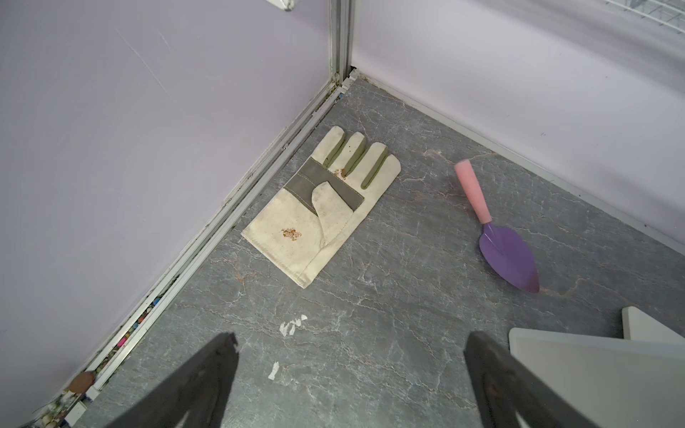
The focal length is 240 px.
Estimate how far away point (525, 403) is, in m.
0.065
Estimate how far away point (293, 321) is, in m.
0.333
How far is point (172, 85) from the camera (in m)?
0.262
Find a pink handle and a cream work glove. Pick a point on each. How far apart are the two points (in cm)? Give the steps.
Pink handle: at (462, 168), depth ≈ 39.1 cm
Cream work glove: at (317, 210), depth ≈ 38.2 cm
Offset in the image plane ≈ 24.3 cm
Depth offset = 39.1 - 38.2 = 0.9 cm
Distance = √(offset in the image plane² + depth offset²) = √(24.3² + 0.9²) = 24.3 cm
